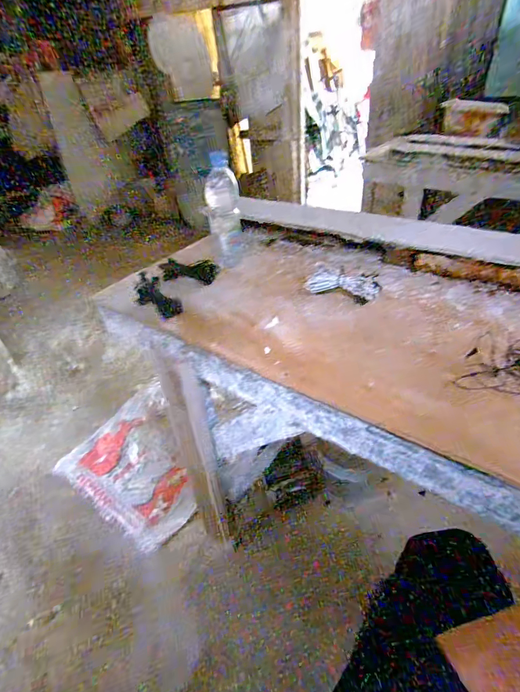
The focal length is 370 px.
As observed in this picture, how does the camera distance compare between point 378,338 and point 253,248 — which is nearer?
point 378,338

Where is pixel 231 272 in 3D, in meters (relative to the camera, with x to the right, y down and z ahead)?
(-0.065, -0.166, 0.841)

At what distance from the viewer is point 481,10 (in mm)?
1824

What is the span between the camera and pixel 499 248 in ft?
2.66

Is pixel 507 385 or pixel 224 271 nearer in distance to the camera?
pixel 507 385

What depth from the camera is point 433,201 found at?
1501 mm

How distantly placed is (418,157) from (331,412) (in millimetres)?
1399

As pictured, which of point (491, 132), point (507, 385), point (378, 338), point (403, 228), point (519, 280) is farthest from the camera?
point (491, 132)

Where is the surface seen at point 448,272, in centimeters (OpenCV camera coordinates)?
(39.4, -15.4, 77.5)

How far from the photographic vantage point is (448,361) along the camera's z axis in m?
0.58

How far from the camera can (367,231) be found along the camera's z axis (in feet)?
3.23

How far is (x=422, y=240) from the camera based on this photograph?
0.88m

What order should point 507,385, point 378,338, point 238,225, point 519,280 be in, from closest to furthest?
1. point 507,385
2. point 378,338
3. point 519,280
4. point 238,225

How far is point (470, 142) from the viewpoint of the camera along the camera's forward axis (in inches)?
57.20

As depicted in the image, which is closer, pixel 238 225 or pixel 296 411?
pixel 296 411

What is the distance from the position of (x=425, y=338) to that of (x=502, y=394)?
0.460ft

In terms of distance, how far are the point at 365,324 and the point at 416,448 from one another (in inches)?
9.36

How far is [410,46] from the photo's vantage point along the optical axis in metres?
2.00

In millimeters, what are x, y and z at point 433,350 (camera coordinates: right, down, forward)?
(277, 7, 595)

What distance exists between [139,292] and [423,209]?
1310 millimetres

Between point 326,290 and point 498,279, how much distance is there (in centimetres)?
33.6

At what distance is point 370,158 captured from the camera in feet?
5.49

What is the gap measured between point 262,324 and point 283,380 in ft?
0.44
